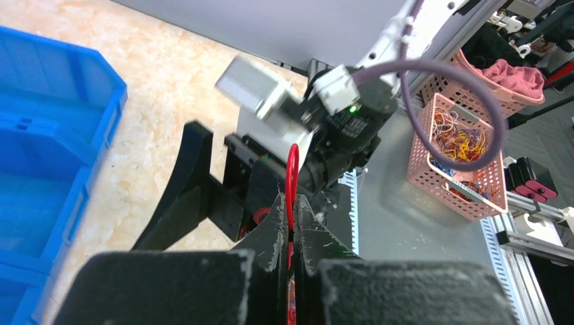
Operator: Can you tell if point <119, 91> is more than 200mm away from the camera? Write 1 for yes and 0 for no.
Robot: 1
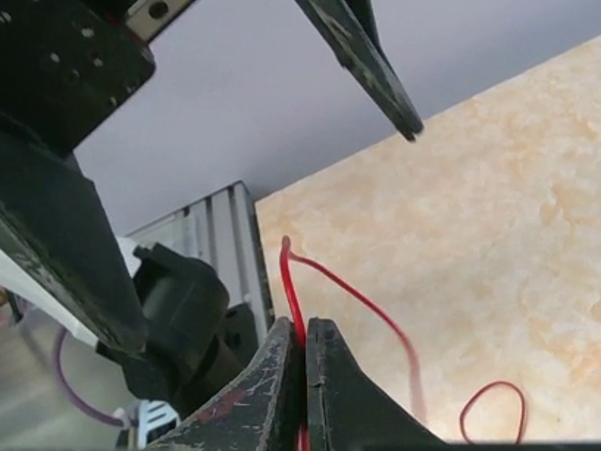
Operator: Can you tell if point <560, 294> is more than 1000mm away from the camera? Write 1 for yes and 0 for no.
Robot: 0
